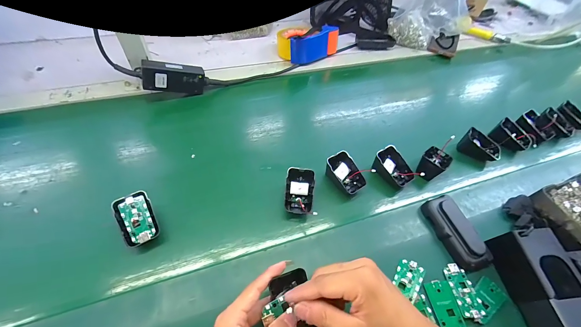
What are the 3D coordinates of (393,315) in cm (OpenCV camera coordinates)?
(8.5, 12.5, 21.0)

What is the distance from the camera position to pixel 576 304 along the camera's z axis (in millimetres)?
292

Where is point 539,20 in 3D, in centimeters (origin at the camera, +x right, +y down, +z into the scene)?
(92.0, -52.5, 93.6)

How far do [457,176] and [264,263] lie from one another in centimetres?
38.2

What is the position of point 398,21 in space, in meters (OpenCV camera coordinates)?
(0.322, -0.423, 0.760)

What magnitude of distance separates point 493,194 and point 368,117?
26.1 cm

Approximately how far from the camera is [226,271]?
32.3cm

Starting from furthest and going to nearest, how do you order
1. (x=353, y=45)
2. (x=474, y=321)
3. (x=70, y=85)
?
1. (x=353, y=45)
2. (x=70, y=85)
3. (x=474, y=321)

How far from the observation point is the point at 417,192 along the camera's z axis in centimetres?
44.3

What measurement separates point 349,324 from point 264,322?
0.087 metres

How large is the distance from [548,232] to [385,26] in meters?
0.691

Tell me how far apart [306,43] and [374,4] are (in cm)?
34.7

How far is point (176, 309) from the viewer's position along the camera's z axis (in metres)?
0.296

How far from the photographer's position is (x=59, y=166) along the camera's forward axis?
1.387 feet

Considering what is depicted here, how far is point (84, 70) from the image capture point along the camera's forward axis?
0.593m

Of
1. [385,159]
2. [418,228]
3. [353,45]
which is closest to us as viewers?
[418,228]

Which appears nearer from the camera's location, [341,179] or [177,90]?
[341,179]

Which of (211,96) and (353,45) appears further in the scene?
(353,45)

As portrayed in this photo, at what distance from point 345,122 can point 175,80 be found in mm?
359

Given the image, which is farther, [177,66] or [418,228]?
[177,66]

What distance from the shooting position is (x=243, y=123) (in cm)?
65.0

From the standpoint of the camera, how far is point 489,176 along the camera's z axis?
18.71 inches

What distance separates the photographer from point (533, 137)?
1.708 ft
